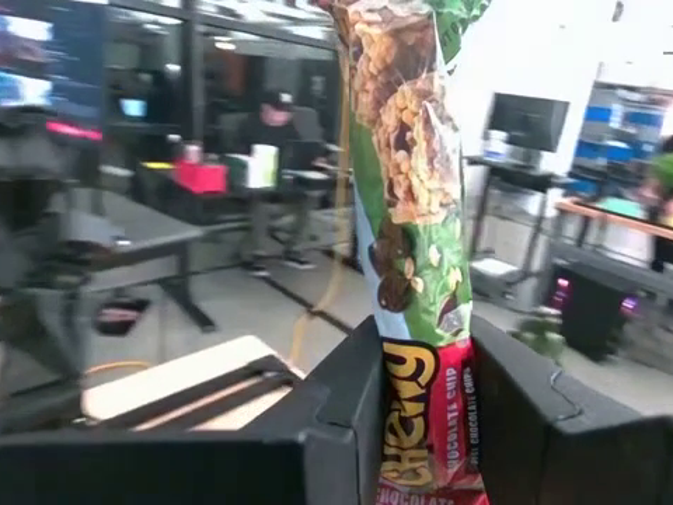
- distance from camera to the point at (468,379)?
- around 0.3 feet
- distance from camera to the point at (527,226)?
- around 11.5 feet
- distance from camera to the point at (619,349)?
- around 8.8 feet
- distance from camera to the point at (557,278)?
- around 9.5 feet
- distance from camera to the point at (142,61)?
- around 10.6 feet
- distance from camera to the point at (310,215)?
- around 12.7 feet
